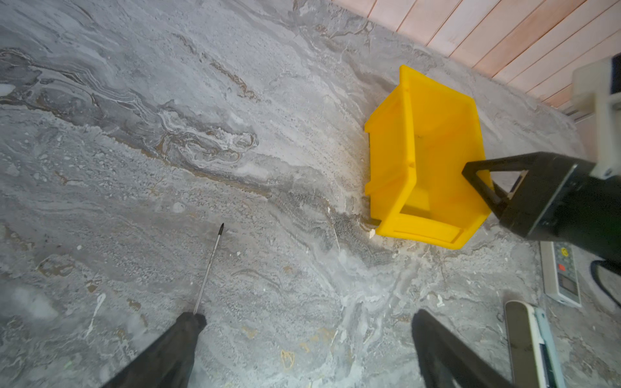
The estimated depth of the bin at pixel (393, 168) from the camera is 236 millimetres.
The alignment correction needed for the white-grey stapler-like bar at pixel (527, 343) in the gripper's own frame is 281 millimetres to the right and 184 millimetres down.
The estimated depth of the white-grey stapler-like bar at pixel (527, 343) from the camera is 271 millimetres.
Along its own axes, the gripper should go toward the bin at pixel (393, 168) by 99 millimetres to the right and 10 millimetres up.
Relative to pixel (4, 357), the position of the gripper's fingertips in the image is higher.
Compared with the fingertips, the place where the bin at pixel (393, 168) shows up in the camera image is higher.
